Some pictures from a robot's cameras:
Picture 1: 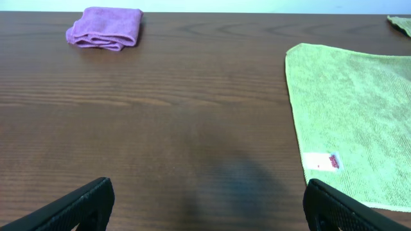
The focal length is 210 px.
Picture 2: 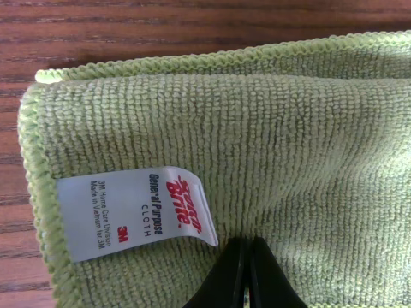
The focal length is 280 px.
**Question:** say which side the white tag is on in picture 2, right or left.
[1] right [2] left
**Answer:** 2

